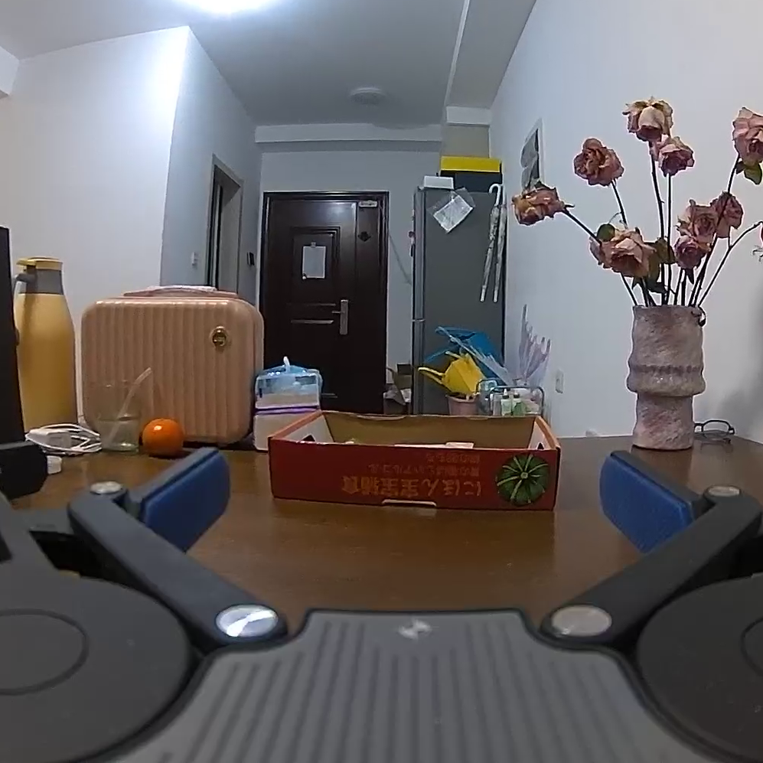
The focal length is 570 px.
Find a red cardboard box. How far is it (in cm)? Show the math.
Pixel: (476, 464)
Endpoints: (268, 456), (559, 464)
Apparent size = √((559 − 268)² + (464 − 456)²) = 291 px
True size ≈ 32.6 cm
Depth = focal length × true size / apparent size = 570 × 32.6 / 291 = 63.9 cm
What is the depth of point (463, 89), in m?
3.782
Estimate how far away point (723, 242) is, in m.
1.017
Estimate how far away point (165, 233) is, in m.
2.994
